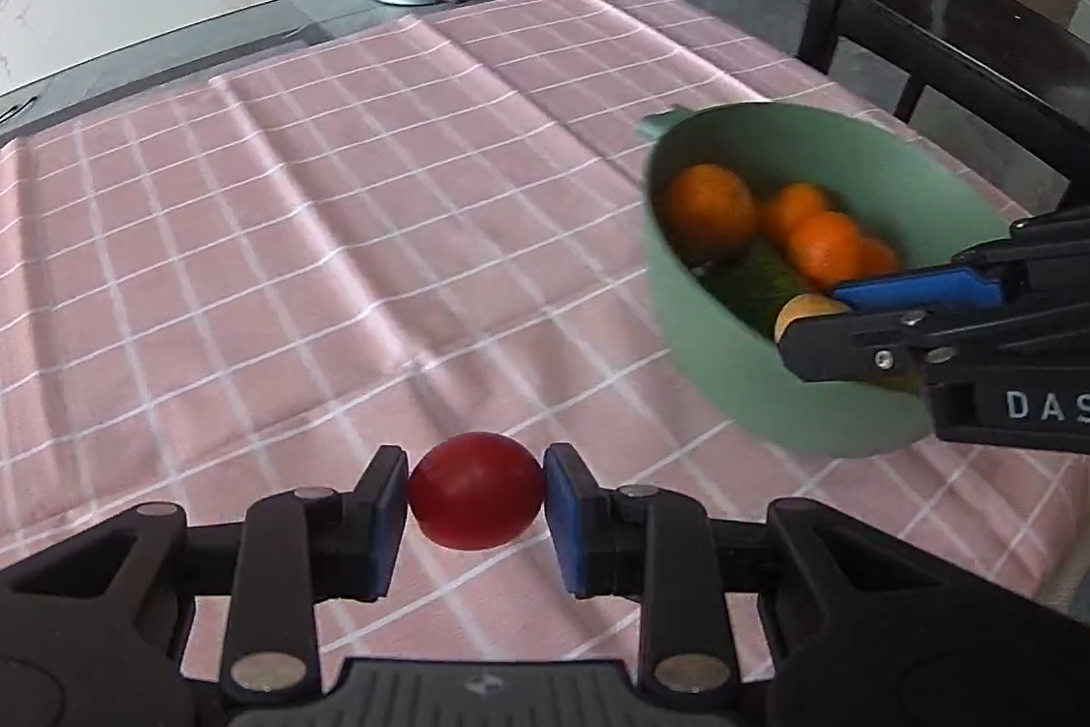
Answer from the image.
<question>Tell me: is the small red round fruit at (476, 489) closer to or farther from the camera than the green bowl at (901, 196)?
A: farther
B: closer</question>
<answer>B</answer>
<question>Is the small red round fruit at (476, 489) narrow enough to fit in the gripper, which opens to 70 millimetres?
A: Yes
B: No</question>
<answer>A</answer>
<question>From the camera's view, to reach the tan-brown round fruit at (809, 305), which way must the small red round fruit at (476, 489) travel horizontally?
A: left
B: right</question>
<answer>B</answer>
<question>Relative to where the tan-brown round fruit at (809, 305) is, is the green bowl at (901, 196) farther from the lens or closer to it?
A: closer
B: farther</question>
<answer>B</answer>
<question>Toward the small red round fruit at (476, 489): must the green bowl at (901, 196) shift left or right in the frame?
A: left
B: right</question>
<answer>A</answer>
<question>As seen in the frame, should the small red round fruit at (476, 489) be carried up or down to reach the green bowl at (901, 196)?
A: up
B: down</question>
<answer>A</answer>
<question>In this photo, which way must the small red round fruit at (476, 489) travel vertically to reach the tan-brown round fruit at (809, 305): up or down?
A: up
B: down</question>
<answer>A</answer>
